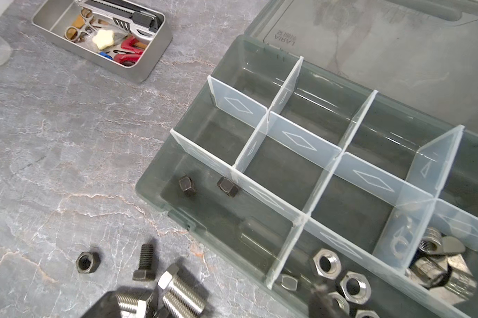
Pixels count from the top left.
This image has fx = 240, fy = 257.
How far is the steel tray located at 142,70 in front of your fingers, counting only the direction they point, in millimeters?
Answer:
Something like 271 millimeters.
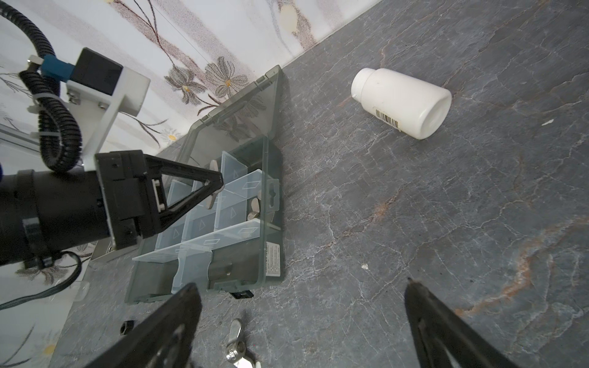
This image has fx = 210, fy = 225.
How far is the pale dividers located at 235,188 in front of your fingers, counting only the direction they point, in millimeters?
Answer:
Something like 206 millimeters.
